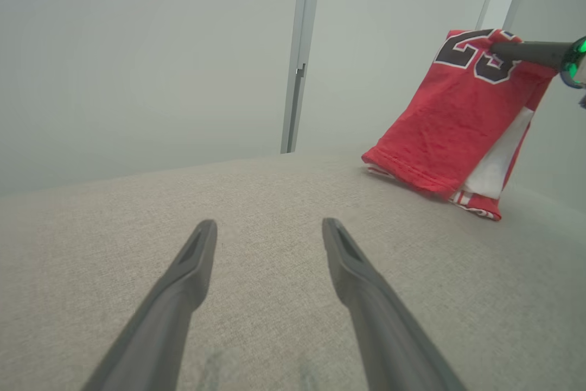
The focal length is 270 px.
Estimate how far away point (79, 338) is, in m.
0.138
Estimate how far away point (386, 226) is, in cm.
26.3
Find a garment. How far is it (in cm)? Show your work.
Position in the image: (446, 148)
Opposite edges: (429, 193), (492, 29)
Size in pixels = √((492 - 429)² + (193 - 29)²) = 176 px
Physical size ≈ 20.0 cm
Distance = focal length · physical size / size in pixels = 270 · 20.0 / 176 = 30.7 cm
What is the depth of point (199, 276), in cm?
7.7
